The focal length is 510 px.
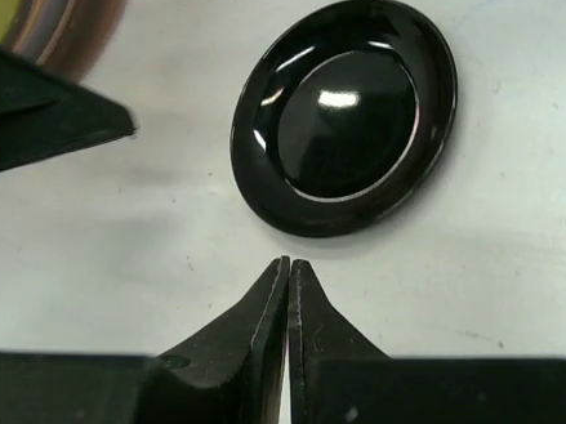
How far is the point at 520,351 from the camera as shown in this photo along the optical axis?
0.22 meters

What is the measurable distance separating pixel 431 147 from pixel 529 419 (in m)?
0.25

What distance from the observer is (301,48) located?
0.33 metres

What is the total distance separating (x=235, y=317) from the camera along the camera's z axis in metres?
0.10

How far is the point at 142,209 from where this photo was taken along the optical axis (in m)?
0.40

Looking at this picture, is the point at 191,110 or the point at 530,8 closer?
the point at 530,8

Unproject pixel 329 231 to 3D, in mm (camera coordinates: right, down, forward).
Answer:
(27, 11, 289)

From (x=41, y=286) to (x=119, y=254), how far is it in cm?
10.2

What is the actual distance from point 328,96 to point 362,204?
0.259ft

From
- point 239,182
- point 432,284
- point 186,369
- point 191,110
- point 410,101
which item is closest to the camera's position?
point 186,369

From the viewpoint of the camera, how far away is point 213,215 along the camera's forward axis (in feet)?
1.17

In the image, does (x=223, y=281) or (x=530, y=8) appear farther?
(x=223, y=281)

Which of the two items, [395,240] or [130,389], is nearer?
[130,389]

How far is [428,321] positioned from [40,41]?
1.376 ft

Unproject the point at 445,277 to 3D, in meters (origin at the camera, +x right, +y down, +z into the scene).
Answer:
(0.083, 0.033, 0.252)

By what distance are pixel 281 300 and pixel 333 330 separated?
0.068 feet

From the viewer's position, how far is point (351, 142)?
29.7cm

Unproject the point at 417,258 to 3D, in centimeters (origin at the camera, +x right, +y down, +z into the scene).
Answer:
(7.1, 2.5, 26.4)

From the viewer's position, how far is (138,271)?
1.270 feet

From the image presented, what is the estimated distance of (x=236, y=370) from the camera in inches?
2.74

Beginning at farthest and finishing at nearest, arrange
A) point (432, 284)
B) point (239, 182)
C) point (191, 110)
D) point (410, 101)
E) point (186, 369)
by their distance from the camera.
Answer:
point (191, 110)
point (239, 182)
point (410, 101)
point (432, 284)
point (186, 369)

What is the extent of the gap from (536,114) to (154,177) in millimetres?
278

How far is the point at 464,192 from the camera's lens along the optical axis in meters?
0.26
